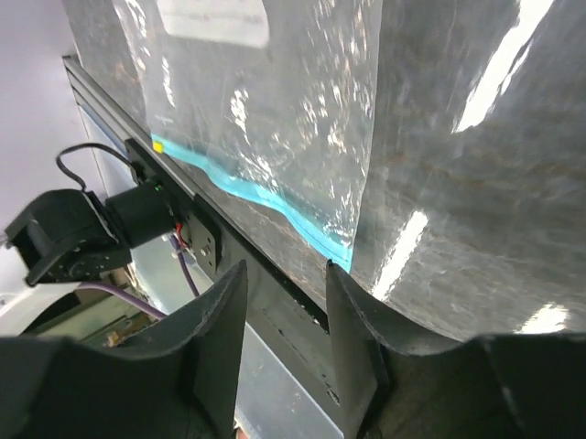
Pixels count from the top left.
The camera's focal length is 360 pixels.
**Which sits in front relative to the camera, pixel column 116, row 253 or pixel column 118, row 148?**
Pixel column 116, row 253.

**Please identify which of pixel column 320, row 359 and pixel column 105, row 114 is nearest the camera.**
Pixel column 320, row 359.

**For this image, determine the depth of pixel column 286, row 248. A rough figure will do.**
0.27 meters.

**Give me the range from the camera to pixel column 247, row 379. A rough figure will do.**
0.51 meters.

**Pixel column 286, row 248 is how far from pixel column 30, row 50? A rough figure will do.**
0.50 meters.

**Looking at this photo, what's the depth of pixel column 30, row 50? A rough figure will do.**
0.50 meters.

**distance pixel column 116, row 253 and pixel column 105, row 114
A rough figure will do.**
0.24 meters.

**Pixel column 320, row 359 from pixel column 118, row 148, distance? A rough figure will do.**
0.40 meters.

